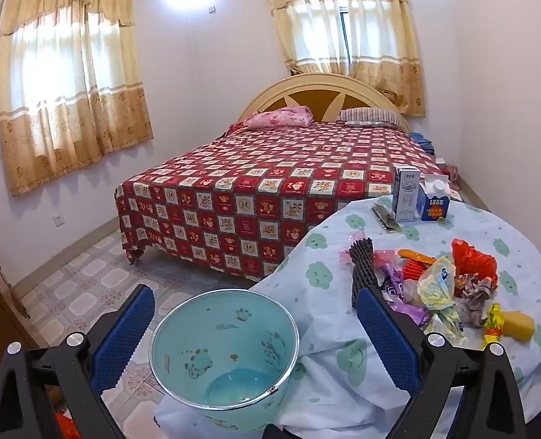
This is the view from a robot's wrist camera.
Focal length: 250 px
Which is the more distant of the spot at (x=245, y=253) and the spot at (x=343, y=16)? the spot at (x=343, y=16)
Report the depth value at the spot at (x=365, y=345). 0.27m
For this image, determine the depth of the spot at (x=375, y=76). 2.16m
